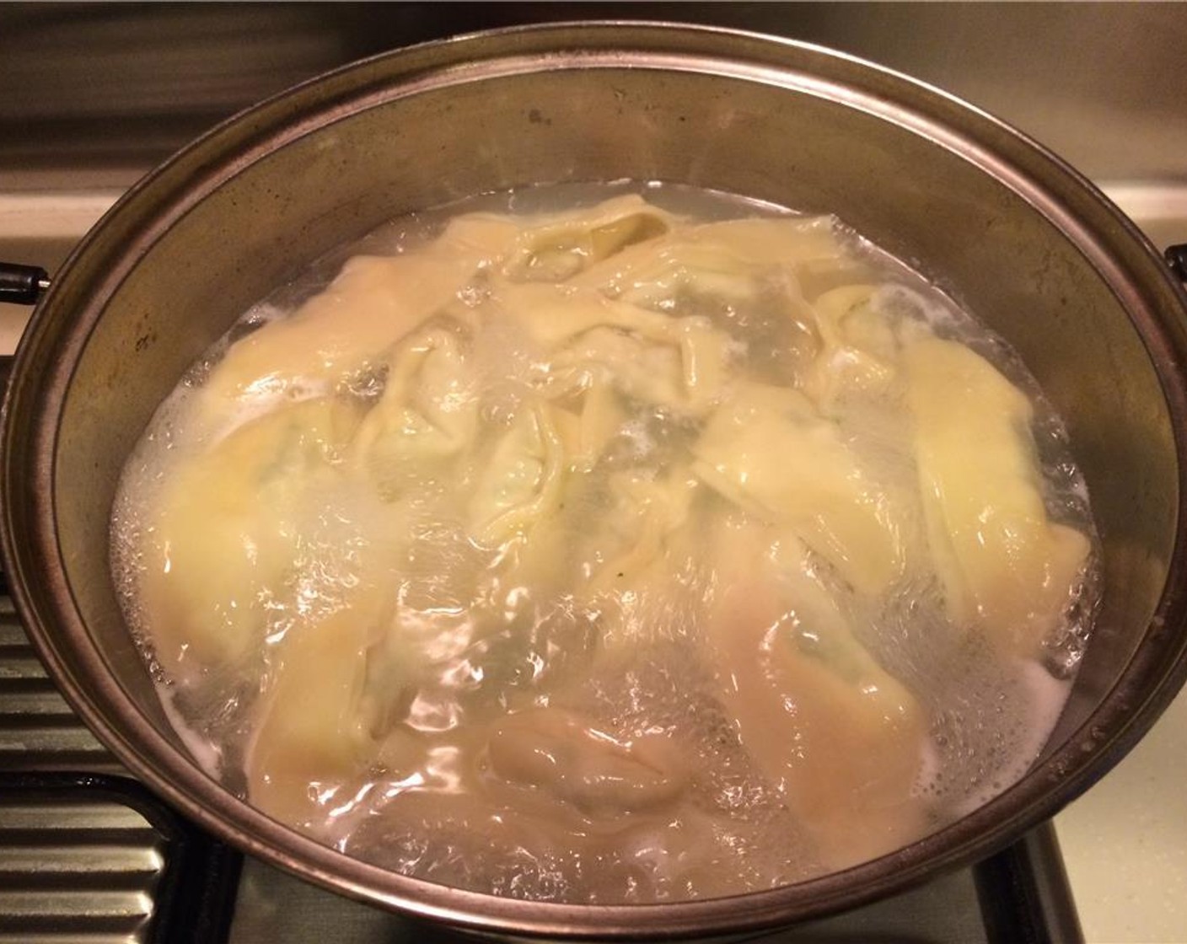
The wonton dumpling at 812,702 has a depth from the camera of 12.8 inches.
